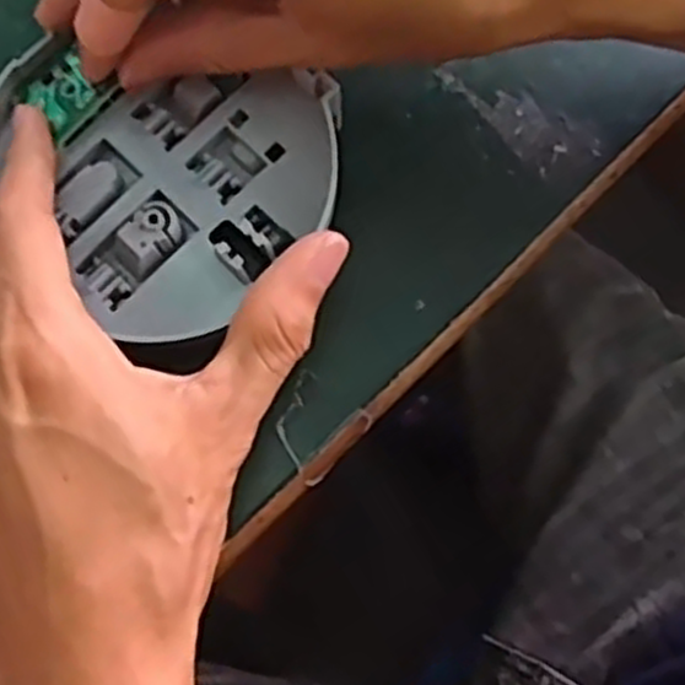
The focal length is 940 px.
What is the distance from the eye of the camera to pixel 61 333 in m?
0.228

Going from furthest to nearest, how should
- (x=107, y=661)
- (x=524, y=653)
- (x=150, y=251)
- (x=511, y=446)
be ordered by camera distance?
(x=511, y=446)
(x=524, y=653)
(x=150, y=251)
(x=107, y=661)

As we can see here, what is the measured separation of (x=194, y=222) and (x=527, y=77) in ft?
0.385

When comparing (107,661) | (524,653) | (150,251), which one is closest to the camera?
(107,661)

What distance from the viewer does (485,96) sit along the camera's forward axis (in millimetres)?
302

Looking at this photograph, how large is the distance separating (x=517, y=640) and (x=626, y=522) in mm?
81

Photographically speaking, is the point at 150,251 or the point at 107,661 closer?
the point at 107,661

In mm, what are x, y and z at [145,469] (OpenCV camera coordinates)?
(-48, 31, 228)

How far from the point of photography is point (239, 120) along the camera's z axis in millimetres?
283

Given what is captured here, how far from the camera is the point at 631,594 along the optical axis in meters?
0.462

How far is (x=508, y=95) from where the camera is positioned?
0.990 feet

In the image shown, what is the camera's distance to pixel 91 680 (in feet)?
0.715

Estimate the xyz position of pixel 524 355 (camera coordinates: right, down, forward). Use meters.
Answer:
(0.103, 0.007, 0.533)

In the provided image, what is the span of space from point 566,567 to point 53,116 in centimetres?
33.0

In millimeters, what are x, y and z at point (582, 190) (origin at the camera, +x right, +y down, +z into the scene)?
(75, -48, 295)

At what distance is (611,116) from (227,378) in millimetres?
152

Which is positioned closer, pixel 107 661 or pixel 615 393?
pixel 107 661

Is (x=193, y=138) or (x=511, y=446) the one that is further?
(x=511, y=446)

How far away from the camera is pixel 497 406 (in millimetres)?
539

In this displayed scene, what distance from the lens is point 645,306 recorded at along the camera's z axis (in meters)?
0.525

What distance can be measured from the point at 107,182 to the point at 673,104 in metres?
0.180

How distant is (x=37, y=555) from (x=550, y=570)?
0.315m

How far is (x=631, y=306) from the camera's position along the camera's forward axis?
1.707 feet
